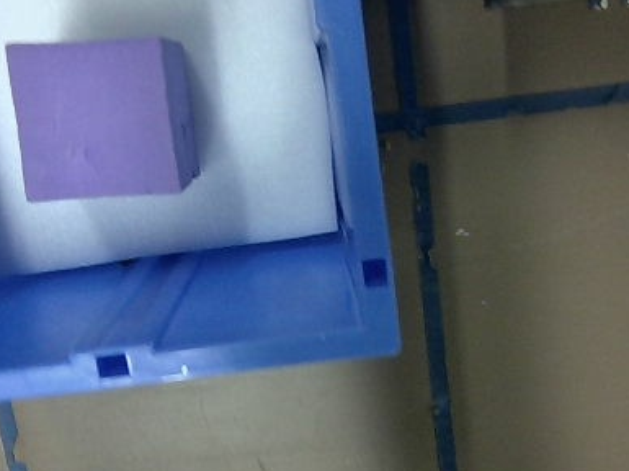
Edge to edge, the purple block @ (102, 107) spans 7 centimetres.
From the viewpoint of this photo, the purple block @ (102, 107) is 29 centimetres away.
